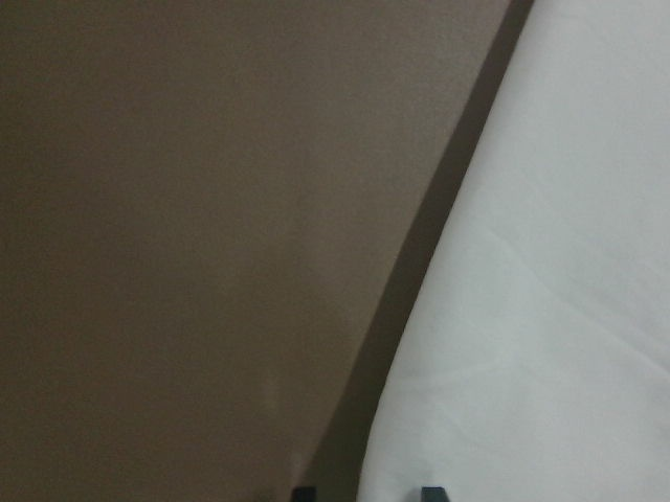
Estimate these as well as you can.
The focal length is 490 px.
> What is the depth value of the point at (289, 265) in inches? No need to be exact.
6
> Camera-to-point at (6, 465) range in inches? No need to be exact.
5
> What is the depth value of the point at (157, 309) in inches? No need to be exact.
6
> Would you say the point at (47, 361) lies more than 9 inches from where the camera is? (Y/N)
N
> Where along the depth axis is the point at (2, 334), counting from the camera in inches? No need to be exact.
5
